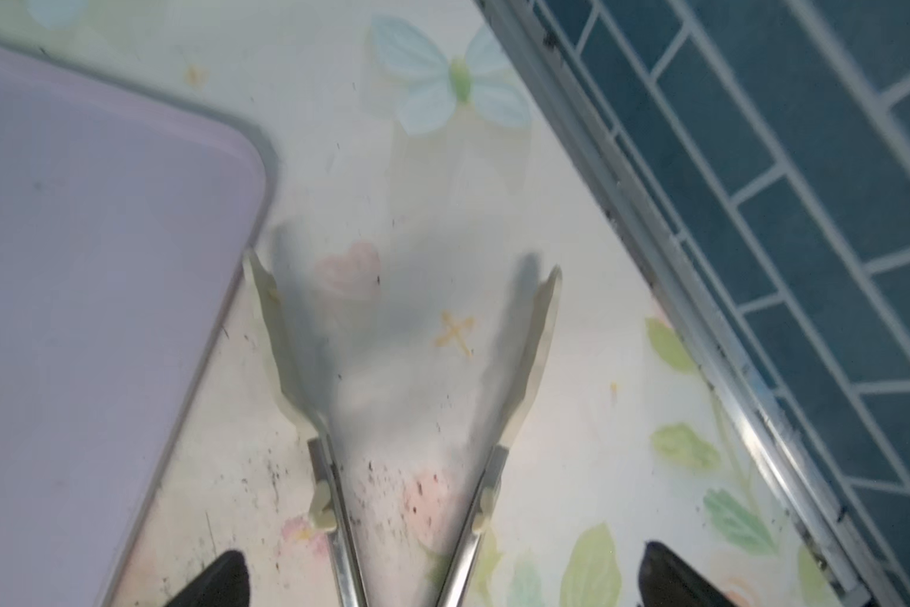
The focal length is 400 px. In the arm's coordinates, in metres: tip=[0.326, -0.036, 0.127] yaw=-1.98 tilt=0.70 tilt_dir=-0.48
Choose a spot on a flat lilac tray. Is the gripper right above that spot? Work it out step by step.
Flat lilac tray: pixel (16, 277)
Spot straight below the gripper: (419, 498)
Gap right in the picture ≈ -0.207 m
Gap up in the picture ≈ 0.104 m
Picture right, in the arm's axes = (cos(yaw), sin(yaw)) = (cos(-1.98), sin(-1.98)) = (-0.398, -0.917)
Picture up, in the arm's axes = (-sin(yaw), cos(yaw)) = (0.917, -0.398)
Move = gap right * picture right + gap up * picture up = -0.207 * (-0.398, -0.917) + 0.104 * (0.917, -0.398) = (0.178, 0.148) m
Goal = tip + move = (0.326, -0.036) + (0.178, 0.148) = (0.504, 0.112) m
Length of the move = sqrt(0.178^2 + 0.148^2) = 0.231 m
Lined up (within 0.02 m)? 0.231 >= 0.02, so no
